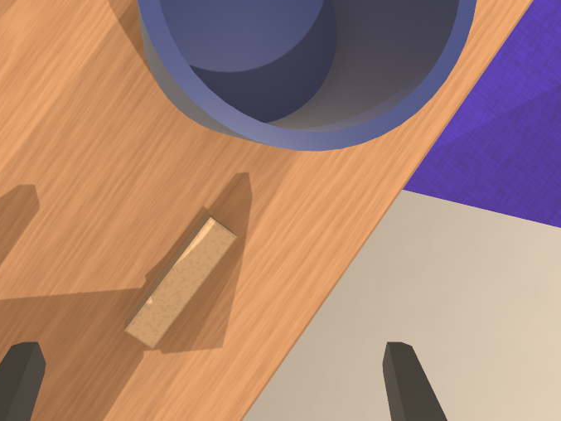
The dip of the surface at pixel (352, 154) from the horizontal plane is 0 deg.
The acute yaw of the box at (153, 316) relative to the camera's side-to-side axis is 52 deg.
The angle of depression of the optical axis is 75 deg.
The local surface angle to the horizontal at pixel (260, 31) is 0 deg.
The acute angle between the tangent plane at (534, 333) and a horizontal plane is 90 deg.
